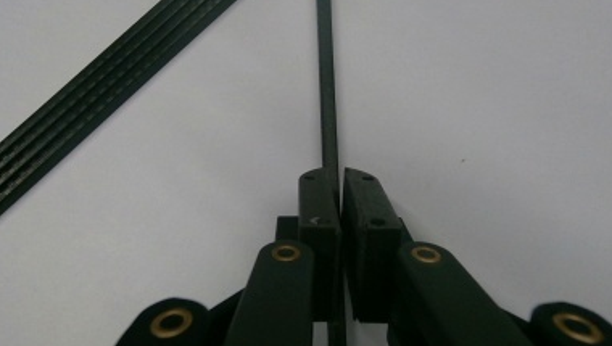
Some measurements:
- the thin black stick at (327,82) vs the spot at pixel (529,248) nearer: spot at pixel (529,248)
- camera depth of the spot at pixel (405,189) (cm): 11.9
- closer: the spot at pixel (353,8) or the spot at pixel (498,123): spot at pixel (498,123)
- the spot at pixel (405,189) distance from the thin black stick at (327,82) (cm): 5.1
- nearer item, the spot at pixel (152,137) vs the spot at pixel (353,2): spot at pixel (152,137)
